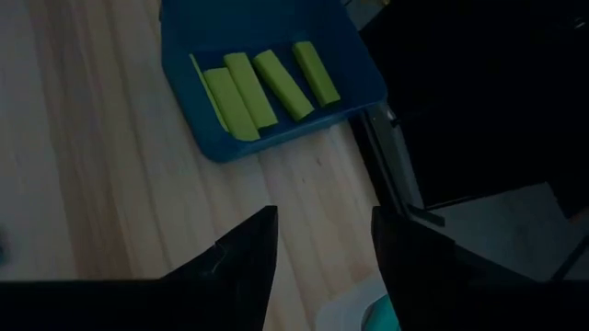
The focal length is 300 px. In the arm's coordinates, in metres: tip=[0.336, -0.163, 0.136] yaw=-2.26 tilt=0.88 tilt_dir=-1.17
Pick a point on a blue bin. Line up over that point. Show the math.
Blue bin: pixel (215, 28)
Spot straight below the gripper: (215, 256)
Gap right in the image ≈ -0.031 m
Gap up in the image ≈ 0.181 m
Image right, in the arm's axes = (cos(yaw), sin(yaw)) = (cos(-2.26), sin(-2.26)) = (-0.636, -0.772)
Image up, in the arm's axes = (-sin(yaw), cos(yaw)) = (0.772, -0.636)
Move = gap right · image right + gap up · image up = -0.031 · (-0.636, -0.772) + 0.181 · (0.772, -0.636) = (0.159, -0.091) m
New position = tip + move = (0.336, -0.163) + (0.159, -0.091) = (0.495, -0.254) m
Length of the move = √(0.159² + (-0.091)²) = 0.183 m
Lined up to begin with (within 0.02 m)? 0.183 ≥ 0.02, so no
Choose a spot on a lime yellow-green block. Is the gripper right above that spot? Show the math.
Lime yellow-green block: pixel (277, 77)
Spot straight below the gripper: (215, 256)
Gap right in the image ≈ 0.037 m
Gap up in the image ≈ 0.170 m
Image right, in the arm's axes = (cos(yaw), sin(yaw)) = (cos(-2.26), sin(-2.26)) = (-0.636, -0.772)
Image up, in the arm's axes = (-sin(yaw), cos(yaw)) = (0.772, -0.636)
Move = gap right · image right + gap up · image up = 0.037 · (-0.636, -0.772) + 0.170 · (0.772, -0.636) = (0.108, -0.137) m
New position = tip + move = (0.336, -0.163) + (0.108, -0.137) = (0.444, -0.300) m
Length of the move = √(0.108² + (-0.137)²) = 0.174 m
Lined up (within 0.02 m)? 0.174 ≥ 0.02, so no
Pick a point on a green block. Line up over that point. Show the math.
Green block: pixel (237, 63)
Spot straight below the gripper: (215, 256)
Gap right in the image ≈ -0.004 m
Gap up in the image ≈ 0.169 m
Image right, in the arm's axes = (cos(yaw), sin(yaw)) = (cos(-2.26), sin(-2.26)) = (-0.636, -0.772)
Image up, in the arm's axes = (-sin(yaw), cos(yaw)) = (0.772, -0.636)
Move = gap right · image right + gap up · image up = -0.004 · (-0.636, -0.772) + 0.169 · (0.772, -0.636) = (0.133, -0.104) m
New position = tip + move = (0.336, -0.163) + (0.133, -0.104) = (0.469, -0.267) m
Length of the move = √(0.133² + (-0.104)²) = 0.169 m
Lined up to begin with (within 0.02 m)? 0.169 ≥ 0.02, so no
